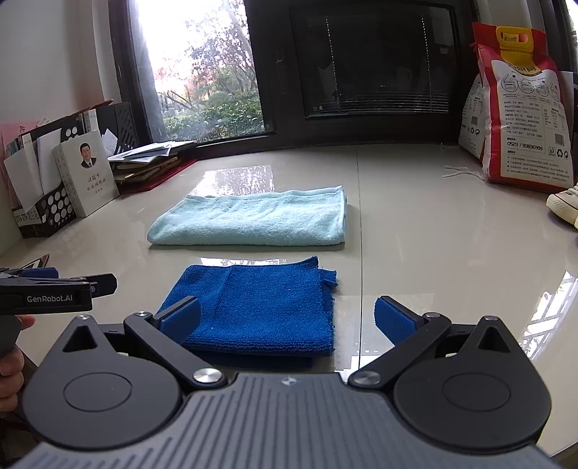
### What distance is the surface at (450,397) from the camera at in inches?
Looks like 1.7 inches.

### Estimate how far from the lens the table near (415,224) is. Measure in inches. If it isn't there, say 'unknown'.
That's 14.0 inches.

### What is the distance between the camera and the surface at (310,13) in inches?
I'd estimate 25.6 inches.

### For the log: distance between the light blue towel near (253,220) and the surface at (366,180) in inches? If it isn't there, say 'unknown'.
About 10.9 inches, straight-line.

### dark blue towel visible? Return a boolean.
True

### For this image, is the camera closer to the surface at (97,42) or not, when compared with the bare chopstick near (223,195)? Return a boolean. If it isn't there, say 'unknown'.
unknown

